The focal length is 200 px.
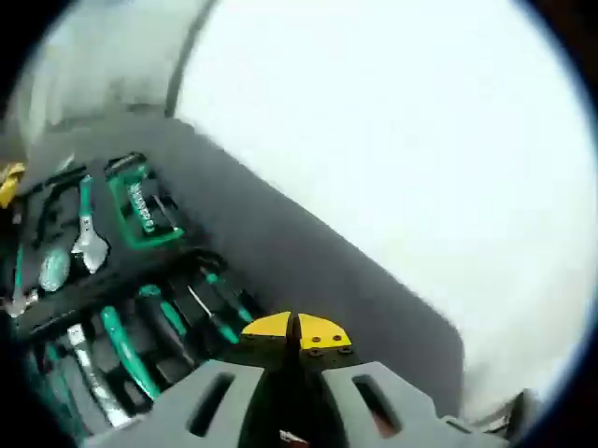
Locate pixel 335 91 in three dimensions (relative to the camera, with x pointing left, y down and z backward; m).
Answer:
(-0.072, -0.241, -0.297)

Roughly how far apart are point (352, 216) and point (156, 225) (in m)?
0.322

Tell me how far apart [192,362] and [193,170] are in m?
0.347

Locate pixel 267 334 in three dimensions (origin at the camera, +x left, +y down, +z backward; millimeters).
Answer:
(13, 51, -80)

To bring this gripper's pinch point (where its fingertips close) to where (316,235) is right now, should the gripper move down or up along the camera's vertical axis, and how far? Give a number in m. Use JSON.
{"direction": "up", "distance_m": 0.035}

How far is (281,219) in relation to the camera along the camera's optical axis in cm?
33.5

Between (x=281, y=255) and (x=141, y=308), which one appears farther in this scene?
(x=281, y=255)

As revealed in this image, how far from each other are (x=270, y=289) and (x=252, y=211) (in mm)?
156

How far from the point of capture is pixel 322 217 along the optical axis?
0.401 meters

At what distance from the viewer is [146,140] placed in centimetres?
38.5

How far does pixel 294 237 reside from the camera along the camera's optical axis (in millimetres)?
307

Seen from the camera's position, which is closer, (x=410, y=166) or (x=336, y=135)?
(x=410, y=166)

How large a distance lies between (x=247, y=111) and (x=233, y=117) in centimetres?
5.8

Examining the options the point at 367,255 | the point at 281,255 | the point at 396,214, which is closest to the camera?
the point at 281,255

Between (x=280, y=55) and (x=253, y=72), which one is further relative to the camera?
(x=253, y=72)

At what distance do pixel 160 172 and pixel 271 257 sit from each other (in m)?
0.260

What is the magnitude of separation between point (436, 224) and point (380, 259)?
0.424ft

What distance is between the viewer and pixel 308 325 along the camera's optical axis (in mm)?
94

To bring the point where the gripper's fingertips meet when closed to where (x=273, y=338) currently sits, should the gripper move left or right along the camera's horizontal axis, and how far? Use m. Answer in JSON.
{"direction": "left", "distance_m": 0.022}

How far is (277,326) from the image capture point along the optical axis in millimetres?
88

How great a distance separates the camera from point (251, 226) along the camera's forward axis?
0.286 meters

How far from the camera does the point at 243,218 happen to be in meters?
0.293

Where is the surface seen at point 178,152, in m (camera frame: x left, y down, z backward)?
(0.279, -0.169, -0.387)

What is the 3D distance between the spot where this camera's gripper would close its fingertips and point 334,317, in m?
0.097

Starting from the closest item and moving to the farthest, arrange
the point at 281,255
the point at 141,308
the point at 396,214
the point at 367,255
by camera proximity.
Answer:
1. the point at 141,308
2. the point at 281,255
3. the point at 396,214
4. the point at 367,255

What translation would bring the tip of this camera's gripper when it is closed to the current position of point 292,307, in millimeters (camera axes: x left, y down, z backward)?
(15, 32, -65)

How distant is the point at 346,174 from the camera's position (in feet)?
1.132
